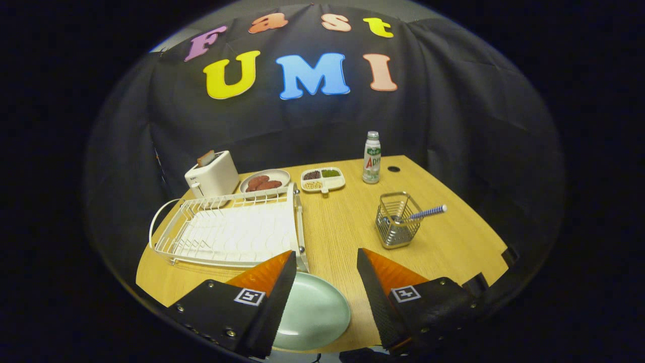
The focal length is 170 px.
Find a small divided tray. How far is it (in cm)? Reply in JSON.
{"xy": [323, 184], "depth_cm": 54.1}
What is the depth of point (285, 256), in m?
0.128
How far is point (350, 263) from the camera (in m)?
0.286
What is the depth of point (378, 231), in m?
0.340
